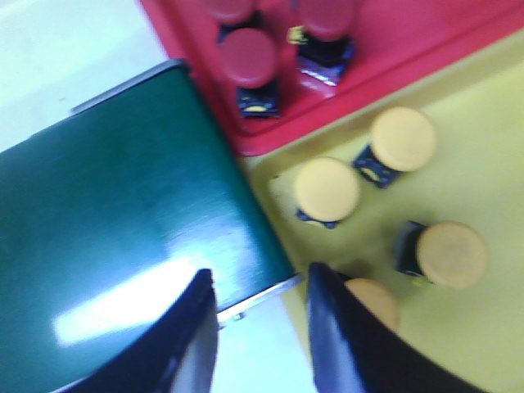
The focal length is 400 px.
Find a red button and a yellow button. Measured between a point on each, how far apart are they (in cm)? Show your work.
Red button: at (248, 52), depth ~ 25.0 cm
Yellow button: at (403, 133), depth ~ 23.8 cm
Gap in the image plane ~ 10.5 cm
Depth gap = 25.0 - 23.8 = 1.2 cm
Distance = sqrt(gap in the image plane**2 + depth gap**2) = sqrt(10.5**2 + 1.2**2) = 10.6 cm
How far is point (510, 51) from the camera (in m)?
0.301
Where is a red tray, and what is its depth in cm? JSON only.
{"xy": [406, 38], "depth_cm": 32.2}
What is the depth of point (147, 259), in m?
0.245
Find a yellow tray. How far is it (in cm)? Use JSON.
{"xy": [470, 329], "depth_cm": 29.2}
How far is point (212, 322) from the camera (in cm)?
9.1
